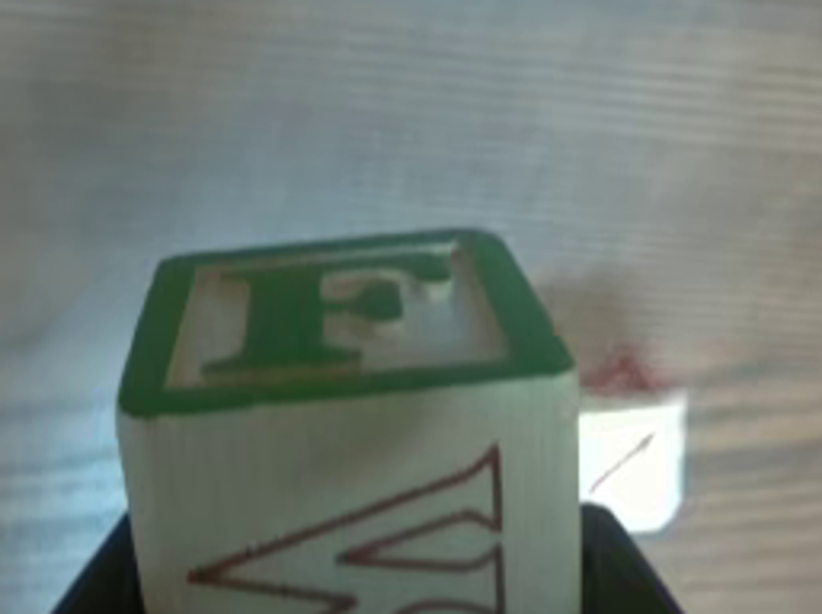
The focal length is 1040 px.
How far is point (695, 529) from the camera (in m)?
0.272
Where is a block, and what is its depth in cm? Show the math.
Location: (353, 375)
Edge pixels: (134, 516), (578, 490)
Span in the image = sqrt((578 - 134)**2 + (516 - 490)**2) = 445 px
Actual span ~ 3.1 cm
Distance = focal length * actual span / span in the image = 1040 * 3.1 / 445 = 7.2 cm
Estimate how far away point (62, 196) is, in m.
0.236
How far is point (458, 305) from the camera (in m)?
0.083
